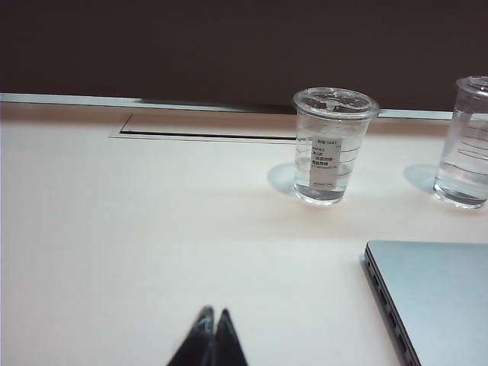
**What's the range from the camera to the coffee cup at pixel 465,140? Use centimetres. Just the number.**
41.8

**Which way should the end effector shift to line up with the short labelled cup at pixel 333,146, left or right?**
right

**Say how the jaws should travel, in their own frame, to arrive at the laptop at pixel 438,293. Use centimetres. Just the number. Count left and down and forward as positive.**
[-16.3, 13.9, 14.5]

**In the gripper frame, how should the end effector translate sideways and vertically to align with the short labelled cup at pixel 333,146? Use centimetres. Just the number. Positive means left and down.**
[-10.1, 7.3]

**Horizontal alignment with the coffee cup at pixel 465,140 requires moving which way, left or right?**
right

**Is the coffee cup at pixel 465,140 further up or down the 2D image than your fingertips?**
up

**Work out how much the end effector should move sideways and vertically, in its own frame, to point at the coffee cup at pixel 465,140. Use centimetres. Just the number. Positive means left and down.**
[-26.4, 7.8]

